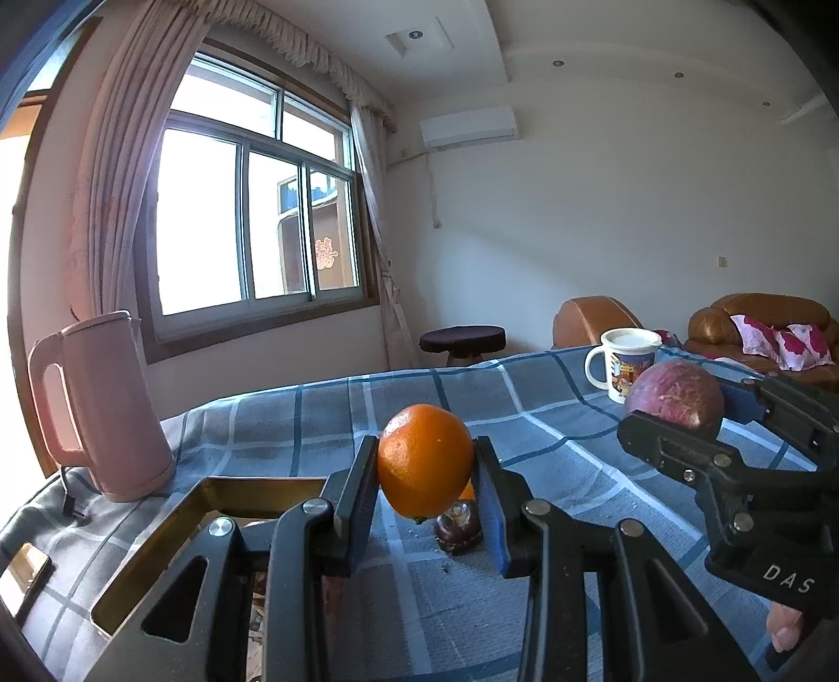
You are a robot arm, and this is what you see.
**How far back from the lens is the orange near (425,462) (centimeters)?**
9.7 centimeters

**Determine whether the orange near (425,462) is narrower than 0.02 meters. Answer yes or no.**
No

